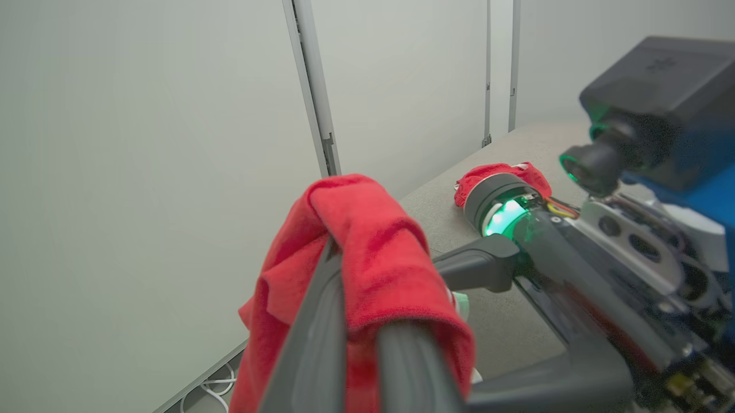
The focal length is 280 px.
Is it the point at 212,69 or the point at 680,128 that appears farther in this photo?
the point at 212,69

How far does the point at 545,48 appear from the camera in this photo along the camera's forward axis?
45.75 inches

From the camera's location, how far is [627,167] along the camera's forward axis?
0.256ft

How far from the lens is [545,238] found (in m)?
0.13

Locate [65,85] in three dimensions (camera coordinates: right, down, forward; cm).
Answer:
(-46.4, -17.4, 40.4)

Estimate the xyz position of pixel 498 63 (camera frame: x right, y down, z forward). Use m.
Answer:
(0.621, -0.647, 1.324)

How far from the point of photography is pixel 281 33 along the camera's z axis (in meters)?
0.64

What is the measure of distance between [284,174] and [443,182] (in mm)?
406

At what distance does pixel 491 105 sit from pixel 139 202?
4.894 feet

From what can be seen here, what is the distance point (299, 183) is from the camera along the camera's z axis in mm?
751

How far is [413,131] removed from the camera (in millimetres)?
1075

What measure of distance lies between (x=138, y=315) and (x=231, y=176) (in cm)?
32.7

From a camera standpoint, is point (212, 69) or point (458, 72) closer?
point (212, 69)

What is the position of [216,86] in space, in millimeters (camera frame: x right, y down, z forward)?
(-307, -228, 562)

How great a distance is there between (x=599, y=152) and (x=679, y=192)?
25 millimetres

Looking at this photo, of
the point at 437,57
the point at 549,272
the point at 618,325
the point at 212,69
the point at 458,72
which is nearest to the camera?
the point at 618,325

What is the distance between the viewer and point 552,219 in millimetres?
128

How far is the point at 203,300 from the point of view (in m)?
0.62

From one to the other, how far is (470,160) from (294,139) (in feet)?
1.71

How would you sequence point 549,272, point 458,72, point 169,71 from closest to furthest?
point 549,272
point 169,71
point 458,72

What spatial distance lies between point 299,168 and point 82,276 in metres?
0.47

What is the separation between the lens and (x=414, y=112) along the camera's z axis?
1050mm

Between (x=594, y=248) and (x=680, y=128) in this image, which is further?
(x=594, y=248)
